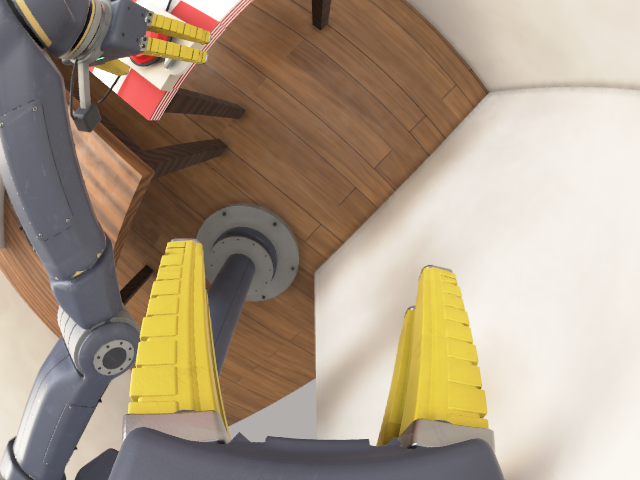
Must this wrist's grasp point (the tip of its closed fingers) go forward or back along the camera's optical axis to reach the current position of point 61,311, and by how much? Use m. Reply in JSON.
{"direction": "forward", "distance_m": 0.041}

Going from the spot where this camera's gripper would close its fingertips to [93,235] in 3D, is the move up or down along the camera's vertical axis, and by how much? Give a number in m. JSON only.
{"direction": "up", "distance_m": 0.030}

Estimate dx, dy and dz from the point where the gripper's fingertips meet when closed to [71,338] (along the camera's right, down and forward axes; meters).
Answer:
(-0.265, 0.081, 0.024)

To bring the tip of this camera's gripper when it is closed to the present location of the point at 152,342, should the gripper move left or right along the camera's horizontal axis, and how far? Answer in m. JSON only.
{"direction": "left", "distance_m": 0.045}

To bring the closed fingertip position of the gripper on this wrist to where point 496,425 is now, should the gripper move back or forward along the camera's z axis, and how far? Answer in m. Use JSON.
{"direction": "forward", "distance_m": 0.115}

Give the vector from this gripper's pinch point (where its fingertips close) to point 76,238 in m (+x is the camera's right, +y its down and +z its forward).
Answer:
(-0.203, -0.027, 0.004)

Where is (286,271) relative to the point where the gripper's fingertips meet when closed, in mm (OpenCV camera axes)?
(-162, 131, 1120)

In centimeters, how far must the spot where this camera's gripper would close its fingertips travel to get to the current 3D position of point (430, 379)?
8.9

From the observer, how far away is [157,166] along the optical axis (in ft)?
1.753

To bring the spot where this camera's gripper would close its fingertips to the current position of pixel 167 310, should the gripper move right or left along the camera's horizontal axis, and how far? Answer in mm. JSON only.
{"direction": "left", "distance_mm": 48}

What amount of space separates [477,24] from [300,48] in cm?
74.6

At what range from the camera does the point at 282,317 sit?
1447mm

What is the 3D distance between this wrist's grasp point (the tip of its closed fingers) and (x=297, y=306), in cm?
132.3

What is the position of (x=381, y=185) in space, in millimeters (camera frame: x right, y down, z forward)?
(285, -252, 1143)

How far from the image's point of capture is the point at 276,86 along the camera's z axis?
95.0cm

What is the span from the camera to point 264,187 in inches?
44.68

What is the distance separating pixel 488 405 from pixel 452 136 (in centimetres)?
108.5

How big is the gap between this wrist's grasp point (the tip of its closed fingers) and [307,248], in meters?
1.123

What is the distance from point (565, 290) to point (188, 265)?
52.9cm

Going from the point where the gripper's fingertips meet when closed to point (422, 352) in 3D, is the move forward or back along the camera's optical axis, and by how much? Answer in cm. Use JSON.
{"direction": "back", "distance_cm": 6.8}
